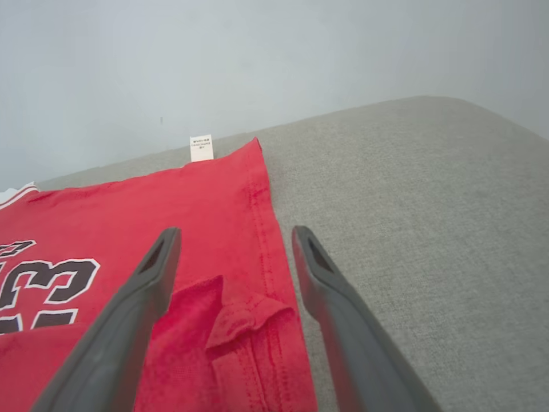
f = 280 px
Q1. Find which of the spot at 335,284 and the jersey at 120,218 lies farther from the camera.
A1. The jersey at 120,218, it's more distant.

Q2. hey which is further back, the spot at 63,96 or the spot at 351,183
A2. That's the spot at 63,96.

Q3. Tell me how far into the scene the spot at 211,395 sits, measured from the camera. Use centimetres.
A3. Roughly 12.9 cm.

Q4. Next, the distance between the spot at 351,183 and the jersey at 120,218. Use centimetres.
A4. Straight line: 20.4 cm.

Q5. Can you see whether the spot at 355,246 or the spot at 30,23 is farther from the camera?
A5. The spot at 30,23 lies farther out.

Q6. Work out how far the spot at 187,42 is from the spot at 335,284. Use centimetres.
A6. Close to 48.0 cm.

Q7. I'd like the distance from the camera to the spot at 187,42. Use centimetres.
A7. The camera is 43.5 cm from the spot at 187,42.

